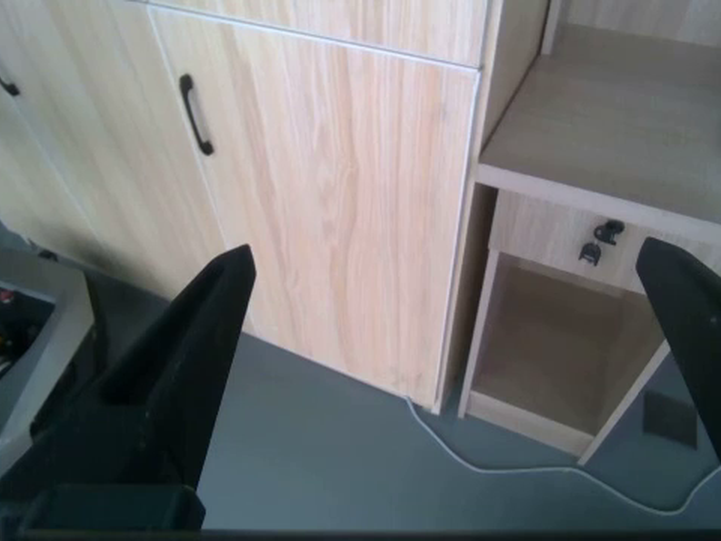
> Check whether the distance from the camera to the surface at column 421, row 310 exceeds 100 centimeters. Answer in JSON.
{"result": false}
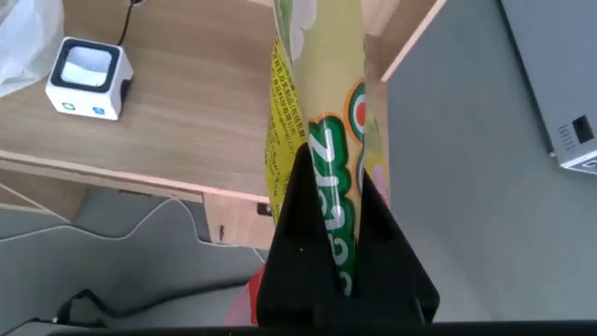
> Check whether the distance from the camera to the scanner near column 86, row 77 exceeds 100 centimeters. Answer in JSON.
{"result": false}
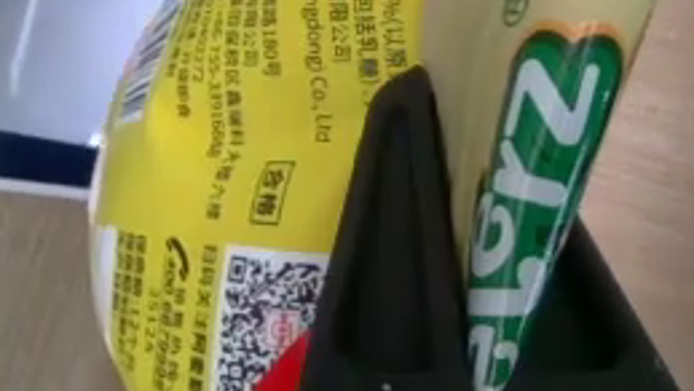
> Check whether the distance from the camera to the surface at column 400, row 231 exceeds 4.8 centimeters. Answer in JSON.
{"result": true}
